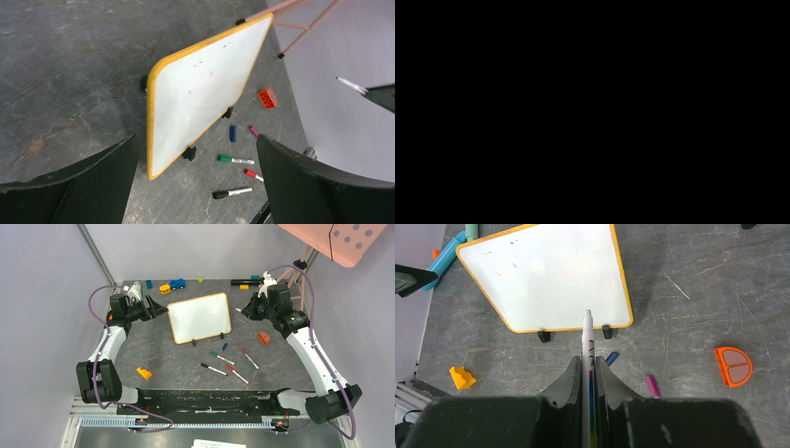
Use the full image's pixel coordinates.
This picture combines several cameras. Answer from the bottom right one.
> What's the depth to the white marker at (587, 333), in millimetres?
160 mm.
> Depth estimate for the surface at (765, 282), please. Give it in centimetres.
33.0 cm.
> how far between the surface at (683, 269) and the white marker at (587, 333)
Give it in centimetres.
30.7 cm.
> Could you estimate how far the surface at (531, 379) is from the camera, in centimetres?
48.8 cm.
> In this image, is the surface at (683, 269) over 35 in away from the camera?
No.
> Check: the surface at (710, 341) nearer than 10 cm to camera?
No.
